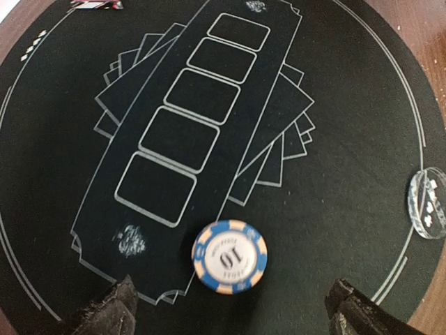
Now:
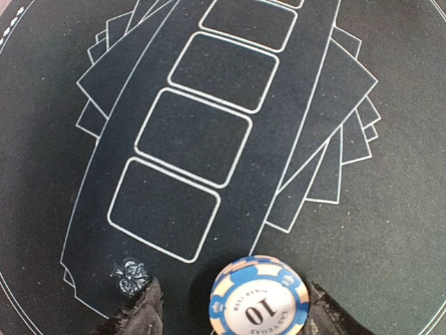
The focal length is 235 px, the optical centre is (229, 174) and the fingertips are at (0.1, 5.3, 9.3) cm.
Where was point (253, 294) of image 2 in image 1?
[226, 243]
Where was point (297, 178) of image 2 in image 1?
[250, 167]
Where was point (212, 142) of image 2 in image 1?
[192, 143]
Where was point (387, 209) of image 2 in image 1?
[321, 192]
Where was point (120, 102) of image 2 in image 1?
[129, 114]
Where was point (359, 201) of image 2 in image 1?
[298, 185]
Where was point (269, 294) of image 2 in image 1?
[237, 244]
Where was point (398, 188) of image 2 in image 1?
[330, 177]
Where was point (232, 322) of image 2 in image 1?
[210, 265]
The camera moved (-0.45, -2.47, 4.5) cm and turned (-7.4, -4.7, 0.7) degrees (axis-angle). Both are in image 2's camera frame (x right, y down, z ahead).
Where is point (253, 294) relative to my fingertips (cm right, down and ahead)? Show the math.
Match in image 1: (226, 243)
Lens distortion: too large to triangulate
Estimated depth ≈ 8.1 cm
Right of the camera ≈ 0.9 cm
Down from the camera ≈ 4.5 cm
From the fingertips = (right, down, depth) - fingertips = (0.9, 4.5, 8.1) - (0.1, 5.3, 9.3) = (0.8, -0.8, -1.2) cm
Between the fingers? maybe
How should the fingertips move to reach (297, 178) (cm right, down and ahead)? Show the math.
Match in image 1: (250, 167)
Lens distortion: small
With the camera's turn undone = (250, 167) rotated by (7.4, 4.7, -0.7) degrees = (270, 136)
Parallax in y = 136 - 178 = -42 px
Pixels from centre = 136 - 174 = -38 px
Depth = (focal length * move down - pixels from centre * move ahead) / parallax = (235 * (-2.47) - (-38) * 4.5) / (-42) = (-580.45 - (-171)) / (-42) = -409.45 / (-42) = 9.7 cm
Right of the camera = (x - centre x) * depth / focal length = (297 - 229) * 9.7 / 235 = 2.8 cm
Down from the camera = (y - centre y) * depth / focal length = (178 - 174) * 9.7 / 235 = 0.2 cm
From the fingertips = (right, down, depth) - fingertips = (2.8, 0.2, 9.7) - (0.1, 5.3, 9.3) = (2.7, -5.1, 0.4) cm
Between the fingers? no
